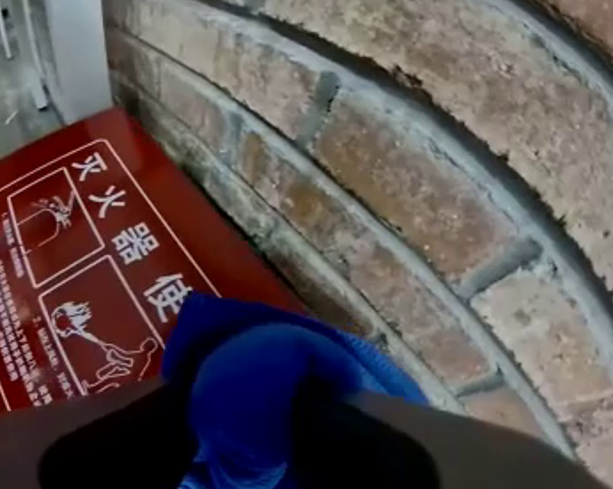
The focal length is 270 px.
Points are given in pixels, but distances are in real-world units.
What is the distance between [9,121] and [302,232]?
1.53 metres

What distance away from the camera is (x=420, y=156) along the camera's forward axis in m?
0.12

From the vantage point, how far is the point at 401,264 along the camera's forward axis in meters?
0.16

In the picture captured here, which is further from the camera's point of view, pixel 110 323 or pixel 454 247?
pixel 454 247

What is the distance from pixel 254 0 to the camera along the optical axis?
0.12 meters

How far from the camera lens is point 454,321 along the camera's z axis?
151 mm

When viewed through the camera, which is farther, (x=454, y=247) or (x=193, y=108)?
(x=193, y=108)

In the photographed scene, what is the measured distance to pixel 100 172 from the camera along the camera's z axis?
14.5 cm

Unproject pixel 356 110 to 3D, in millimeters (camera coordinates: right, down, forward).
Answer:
(27, -66, 129)

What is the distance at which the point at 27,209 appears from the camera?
0.11 m

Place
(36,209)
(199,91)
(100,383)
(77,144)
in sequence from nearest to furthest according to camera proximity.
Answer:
(100,383) < (36,209) < (77,144) < (199,91)

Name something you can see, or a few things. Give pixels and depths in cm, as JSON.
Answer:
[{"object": "crumpled blue cloth", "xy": [254, 408], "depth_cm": 8.3}, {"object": "brick wall", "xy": [463, 107], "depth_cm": 10.0}]

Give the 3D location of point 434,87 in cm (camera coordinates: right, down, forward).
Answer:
(5.6, -6.4, 10.3)

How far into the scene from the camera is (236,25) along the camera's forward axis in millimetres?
138

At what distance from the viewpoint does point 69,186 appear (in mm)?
132

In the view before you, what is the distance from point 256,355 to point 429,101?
4.84 inches

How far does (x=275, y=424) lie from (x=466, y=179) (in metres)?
0.12

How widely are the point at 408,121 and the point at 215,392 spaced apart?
136 millimetres
